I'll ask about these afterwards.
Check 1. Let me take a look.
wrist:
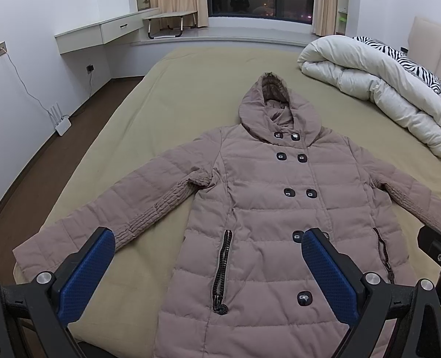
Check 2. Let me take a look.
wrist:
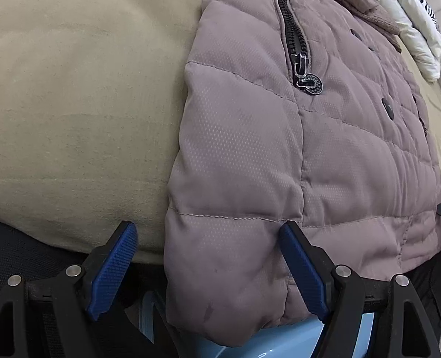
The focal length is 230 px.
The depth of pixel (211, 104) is 11 cm.
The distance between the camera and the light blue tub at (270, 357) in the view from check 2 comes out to 15 cm.
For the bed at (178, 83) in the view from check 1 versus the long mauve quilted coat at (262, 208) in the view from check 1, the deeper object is the bed.
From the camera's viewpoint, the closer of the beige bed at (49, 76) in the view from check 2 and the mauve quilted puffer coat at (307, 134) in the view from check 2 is the beige bed.
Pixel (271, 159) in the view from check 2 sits 12 cm from the camera.
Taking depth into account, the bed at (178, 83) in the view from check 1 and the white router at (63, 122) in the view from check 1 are 125 cm apart.
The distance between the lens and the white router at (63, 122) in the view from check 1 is 152 cm.
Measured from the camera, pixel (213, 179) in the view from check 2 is 11 cm away.
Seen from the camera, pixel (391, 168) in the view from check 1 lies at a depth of 54 cm.
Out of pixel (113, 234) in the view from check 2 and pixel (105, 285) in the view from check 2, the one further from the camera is pixel (113, 234) in the view from check 2.
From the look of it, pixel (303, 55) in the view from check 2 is 15 cm from the camera.
